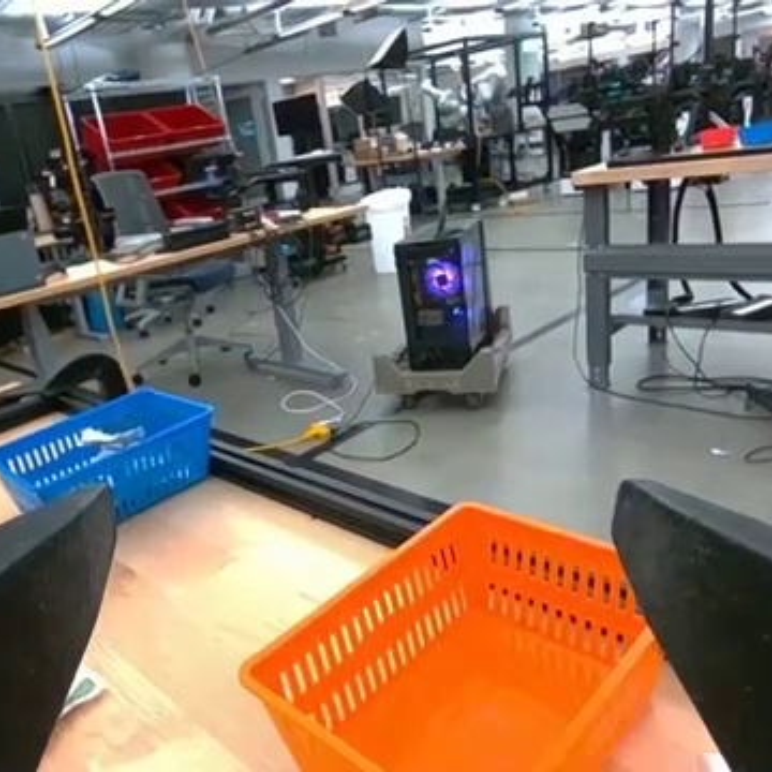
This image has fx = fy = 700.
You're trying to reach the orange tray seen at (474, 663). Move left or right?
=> Right, no doubt.
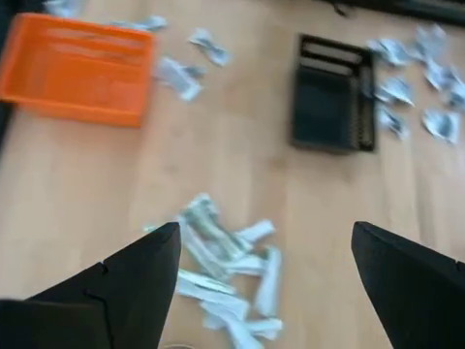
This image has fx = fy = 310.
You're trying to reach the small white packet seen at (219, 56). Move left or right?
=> Left, no doubt.
